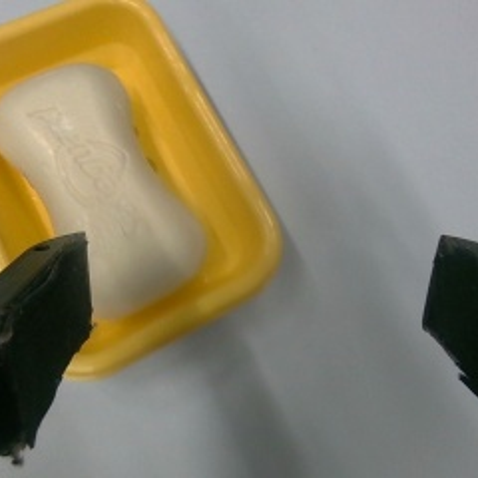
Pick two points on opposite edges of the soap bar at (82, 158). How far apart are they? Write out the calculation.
Physical span ≈ 8.8 cm
Edge pixels: (36, 76), (160, 296)
Span in the image = √((160 − 36)² + (296 − 76)²) = 253 px
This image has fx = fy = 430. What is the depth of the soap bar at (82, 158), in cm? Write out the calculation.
Distance from the camera = focal length × physical span ÷ span in the image = 430 × 8.8 ÷ 253 = 15.0 cm
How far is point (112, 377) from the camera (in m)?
0.171
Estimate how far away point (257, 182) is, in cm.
19.5
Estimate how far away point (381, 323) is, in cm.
18.6
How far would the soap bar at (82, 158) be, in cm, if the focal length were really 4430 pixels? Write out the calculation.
Distance from the camera = focal length × physical span ÷ span in the image = 4430 × 8.8 ÷ 253 = 154.1 cm
